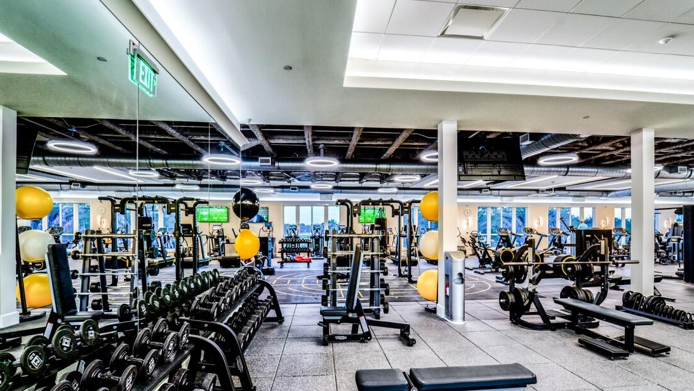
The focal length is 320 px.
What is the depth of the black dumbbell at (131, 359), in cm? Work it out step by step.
Edge pixels: (111, 356), (156, 365)
True size ≈ 28.3 cm
Apparent size = √((156 − 111)² + (365 − 356)²) = 46 px
Distance from the camera = focal length × true size ÷ apparent size = 320 × 28.3 ÷ 46 = 196.9 cm
